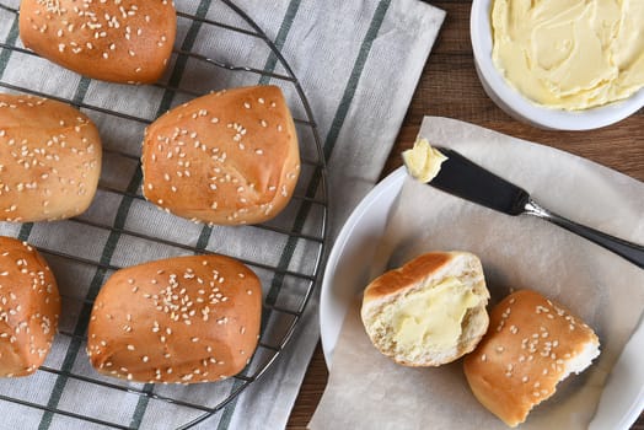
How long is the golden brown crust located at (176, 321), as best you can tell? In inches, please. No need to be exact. 4 in
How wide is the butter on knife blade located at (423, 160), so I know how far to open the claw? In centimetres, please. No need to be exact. 2 cm
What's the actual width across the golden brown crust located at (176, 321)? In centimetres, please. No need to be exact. 7 cm
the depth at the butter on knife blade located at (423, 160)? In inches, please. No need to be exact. 24 in
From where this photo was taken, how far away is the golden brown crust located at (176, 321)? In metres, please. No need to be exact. 0.62 m
